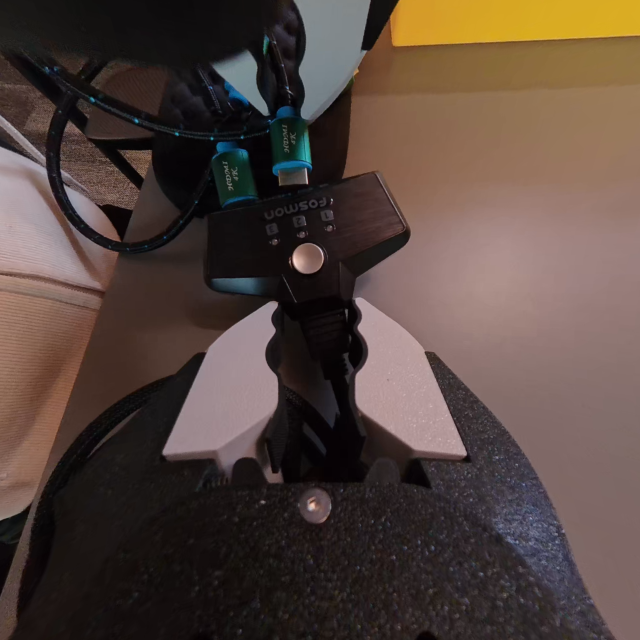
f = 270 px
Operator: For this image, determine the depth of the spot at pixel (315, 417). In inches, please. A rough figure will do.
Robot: Approx. 5 in.
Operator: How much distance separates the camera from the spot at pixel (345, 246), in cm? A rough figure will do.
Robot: Approx. 12 cm.
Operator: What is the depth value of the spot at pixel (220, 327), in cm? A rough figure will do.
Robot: Approx. 16 cm.
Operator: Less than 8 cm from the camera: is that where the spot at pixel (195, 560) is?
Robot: Yes.
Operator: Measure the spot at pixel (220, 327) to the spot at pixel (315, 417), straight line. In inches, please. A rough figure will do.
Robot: Approx. 3 in.
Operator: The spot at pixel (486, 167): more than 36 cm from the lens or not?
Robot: No.
